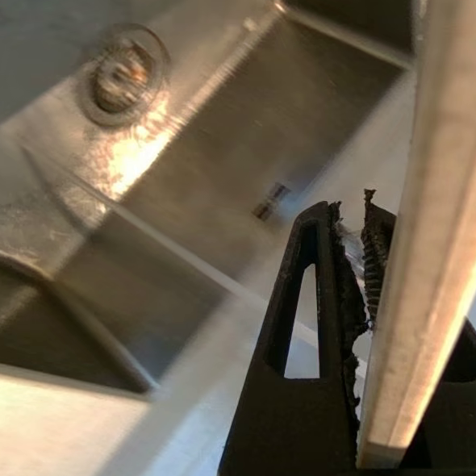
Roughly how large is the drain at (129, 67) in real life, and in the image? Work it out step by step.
Actual size ~ 11.6 cm
Opposite edges: (87, 117), (157, 37)
Size in the image = sqrt((157 - 87)**2 + (117 - 37)**2) = 106 px
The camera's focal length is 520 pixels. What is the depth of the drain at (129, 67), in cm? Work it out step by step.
Depth = focal length * actual size / size in the image = 520 * 11.6 / 106 = 56.9 cm
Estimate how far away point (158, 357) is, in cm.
56.6
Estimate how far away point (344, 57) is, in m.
0.666
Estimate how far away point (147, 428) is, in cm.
55.2
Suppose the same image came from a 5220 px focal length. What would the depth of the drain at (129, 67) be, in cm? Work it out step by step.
Depth = focal length * actual size / size in the image = 5220 * 11.6 / 106 = 571.2 cm
